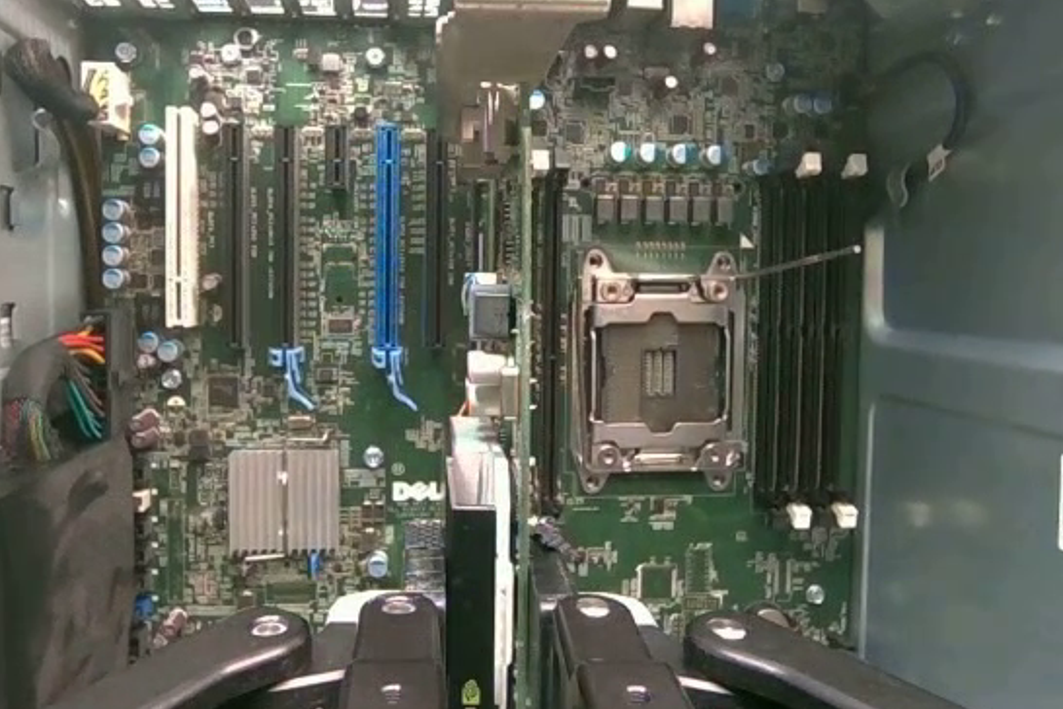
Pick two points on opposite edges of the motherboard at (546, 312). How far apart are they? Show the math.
Actual size ≈ 30.4 cm
Opposite edges: (137, 316), (855, 310)
Size in the image = √((855 − 137)² + (316 − 310)²) = 718 px
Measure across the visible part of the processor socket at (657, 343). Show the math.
Actual size ≈ 8.4 cm
Opposite edges: (654, 471), (659, 273)
Size in the image = √((659 − 654)² + (471 − 273)²) = 198 px
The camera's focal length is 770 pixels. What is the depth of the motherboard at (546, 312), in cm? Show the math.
Depth = focal length × actual size / size in the image = 770 × 30.4 / 718 = 32.6 cm
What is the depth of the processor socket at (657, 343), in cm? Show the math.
Depth = focal length × actual size / size in the image = 770 × 8.4 / 198 = 32.7 cm
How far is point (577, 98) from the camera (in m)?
0.320
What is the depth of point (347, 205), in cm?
31.5
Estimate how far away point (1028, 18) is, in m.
0.245
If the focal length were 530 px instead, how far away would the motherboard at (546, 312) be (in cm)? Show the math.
Depth = focal length × actual size / size in the image = 530 × 30.4 / 718 = 22.4 cm
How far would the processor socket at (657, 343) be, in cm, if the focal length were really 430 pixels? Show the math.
Depth = focal length × actual size / size in the image = 430 × 8.4 / 198 = 18.2 cm
